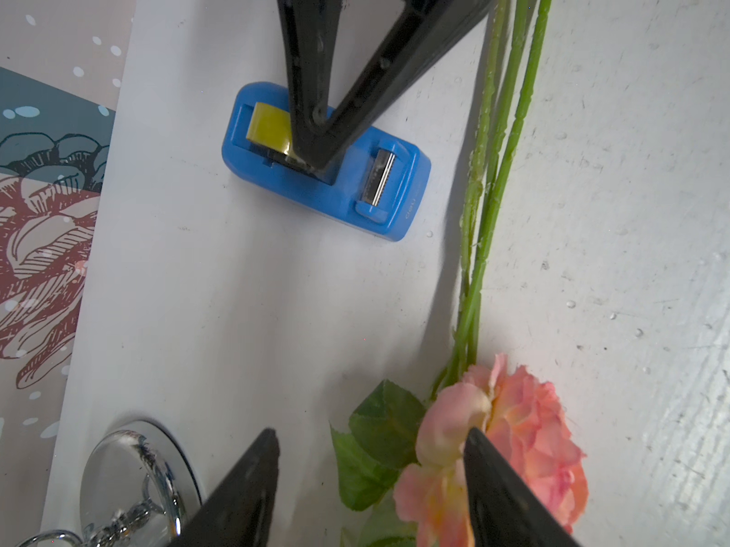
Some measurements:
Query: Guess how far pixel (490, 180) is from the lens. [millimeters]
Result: About 167mm.
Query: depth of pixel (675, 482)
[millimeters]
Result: About 139mm.
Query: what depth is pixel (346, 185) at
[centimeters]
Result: About 17.2cm.
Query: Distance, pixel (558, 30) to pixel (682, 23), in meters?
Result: About 0.050m.
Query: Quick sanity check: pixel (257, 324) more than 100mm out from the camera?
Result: Yes.
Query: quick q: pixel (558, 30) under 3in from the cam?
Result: No.
